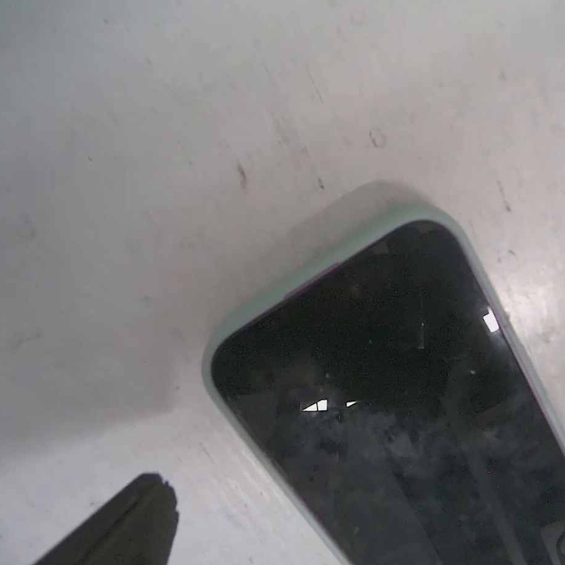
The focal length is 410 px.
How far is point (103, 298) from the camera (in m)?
0.103
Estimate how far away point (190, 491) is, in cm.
12.1
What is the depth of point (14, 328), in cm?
10.3
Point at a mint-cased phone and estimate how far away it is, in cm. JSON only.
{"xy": [390, 398], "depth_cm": 11.4}
